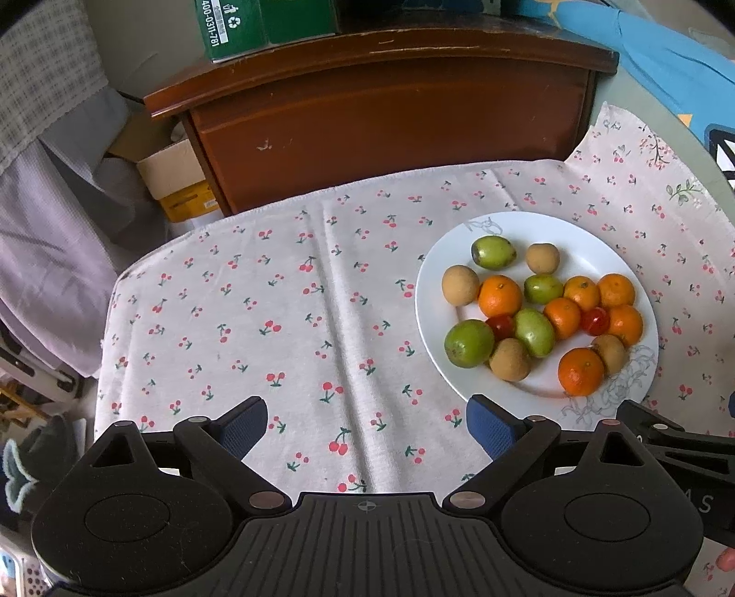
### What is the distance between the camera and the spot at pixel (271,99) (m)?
0.258 m

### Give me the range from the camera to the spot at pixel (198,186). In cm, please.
44.5 cm

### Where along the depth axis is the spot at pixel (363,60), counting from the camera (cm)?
23.2 cm

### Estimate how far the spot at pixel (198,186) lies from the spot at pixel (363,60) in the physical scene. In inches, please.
13.1 in

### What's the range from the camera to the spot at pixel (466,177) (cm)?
34.1 cm

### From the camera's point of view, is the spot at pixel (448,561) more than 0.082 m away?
nope

